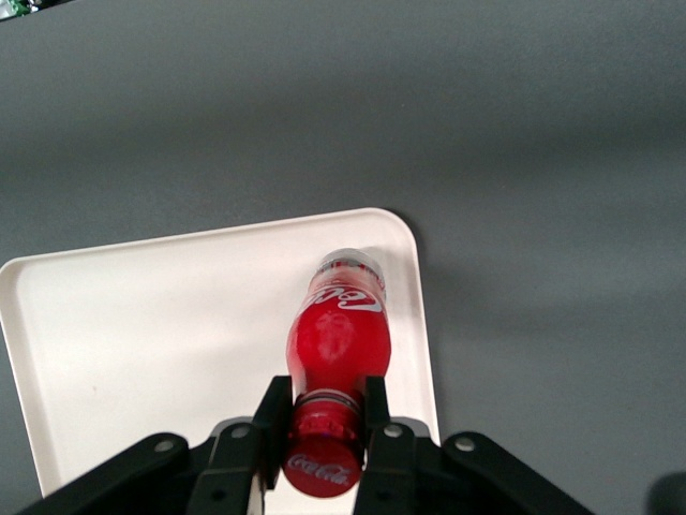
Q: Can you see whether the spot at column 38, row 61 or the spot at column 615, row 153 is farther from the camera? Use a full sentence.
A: Given the spot at column 38, row 61 and the spot at column 615, row 153, the farther one from the lens is the spot at column 38, row 61.
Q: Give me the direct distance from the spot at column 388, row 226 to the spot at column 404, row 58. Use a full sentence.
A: The direct distance between the spot at column 388, row 226 and the spot at column 404, row 58 works out to 4.9 in.
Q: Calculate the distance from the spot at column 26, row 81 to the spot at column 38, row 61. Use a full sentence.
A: Taking depth into account, the spot at column 26, row 81 and the spot at column 38, row 61 are 0.8 in apart.
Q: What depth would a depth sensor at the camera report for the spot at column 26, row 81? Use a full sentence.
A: In camera coordinates, the spot at column 26, row 81 has a depth of 13.5 in.
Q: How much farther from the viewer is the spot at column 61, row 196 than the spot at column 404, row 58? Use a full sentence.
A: The spot at column 61, row 196 is farther from the camera than the spot at column 404, row 58 by 2.1 in.
